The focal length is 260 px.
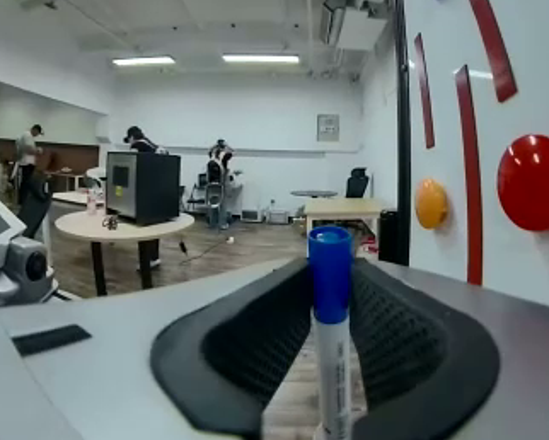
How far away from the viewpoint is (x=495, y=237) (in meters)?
0.081

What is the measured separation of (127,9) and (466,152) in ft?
15.668

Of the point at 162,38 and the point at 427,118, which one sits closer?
the point at 427,118

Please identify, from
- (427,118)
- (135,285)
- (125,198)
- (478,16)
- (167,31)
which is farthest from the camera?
(167,31)

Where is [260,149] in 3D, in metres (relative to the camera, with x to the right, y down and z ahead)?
(-0.297, -1.296, 4.758)

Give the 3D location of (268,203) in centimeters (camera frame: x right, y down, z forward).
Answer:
(-11.8, -30.4, 508.9)

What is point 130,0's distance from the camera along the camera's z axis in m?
2.702

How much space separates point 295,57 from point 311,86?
893mm

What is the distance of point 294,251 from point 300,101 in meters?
2.681

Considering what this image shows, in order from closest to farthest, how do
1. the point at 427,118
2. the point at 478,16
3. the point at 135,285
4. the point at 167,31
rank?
the point at 478,16, the point at 427,118, the point at 135,285, the point at 167,31

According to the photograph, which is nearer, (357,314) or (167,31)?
(357,314)

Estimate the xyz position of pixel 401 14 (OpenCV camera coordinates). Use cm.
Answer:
(9.8, -15.9, 14.3)

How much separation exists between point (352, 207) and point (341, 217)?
330mm

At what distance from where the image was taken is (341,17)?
2190 millimetres

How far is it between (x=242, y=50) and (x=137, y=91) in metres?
2.676

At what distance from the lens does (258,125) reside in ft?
15.168

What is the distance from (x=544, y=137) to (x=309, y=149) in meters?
4.777

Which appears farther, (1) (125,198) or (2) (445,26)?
(1) (125,198)

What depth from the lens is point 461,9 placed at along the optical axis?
73 mm

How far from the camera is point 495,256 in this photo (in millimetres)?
82

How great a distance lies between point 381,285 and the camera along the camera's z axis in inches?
3.55

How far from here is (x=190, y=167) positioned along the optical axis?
201.17 inches

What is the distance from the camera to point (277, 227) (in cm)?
484.0
